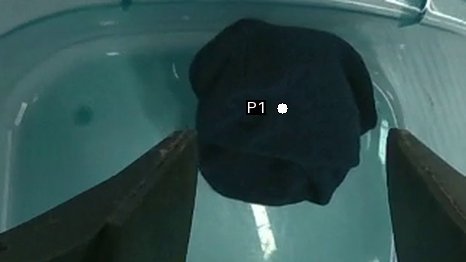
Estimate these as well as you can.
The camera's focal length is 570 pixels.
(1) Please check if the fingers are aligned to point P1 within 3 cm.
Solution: No
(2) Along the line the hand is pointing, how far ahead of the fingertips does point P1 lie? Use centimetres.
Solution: Approx. 5.3 cm
